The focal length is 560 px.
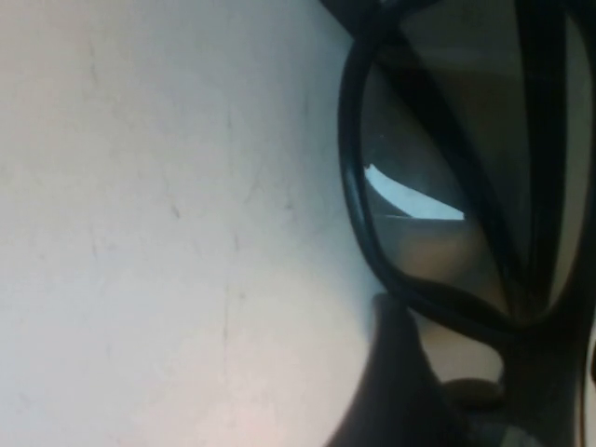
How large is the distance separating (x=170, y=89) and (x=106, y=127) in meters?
0.015

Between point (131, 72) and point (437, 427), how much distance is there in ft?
0.272

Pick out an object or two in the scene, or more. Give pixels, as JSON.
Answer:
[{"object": "lens", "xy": [438, 186]}]

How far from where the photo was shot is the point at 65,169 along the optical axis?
4.50 inches

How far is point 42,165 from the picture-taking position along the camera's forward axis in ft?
0.373

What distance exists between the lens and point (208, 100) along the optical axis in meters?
0.112

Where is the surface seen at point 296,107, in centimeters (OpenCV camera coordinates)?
(0.0, -2.6, 11.3)

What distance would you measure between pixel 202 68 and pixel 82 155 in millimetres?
30

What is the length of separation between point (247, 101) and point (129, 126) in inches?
0.93

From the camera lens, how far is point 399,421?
74 millimetres

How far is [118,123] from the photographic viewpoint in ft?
0.367

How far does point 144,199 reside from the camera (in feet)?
0.386

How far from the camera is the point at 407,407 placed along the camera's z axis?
0.253 feet

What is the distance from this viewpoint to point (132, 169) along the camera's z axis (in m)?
0.115

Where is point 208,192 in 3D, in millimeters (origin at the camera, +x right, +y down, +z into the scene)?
(-18, -9, 118)
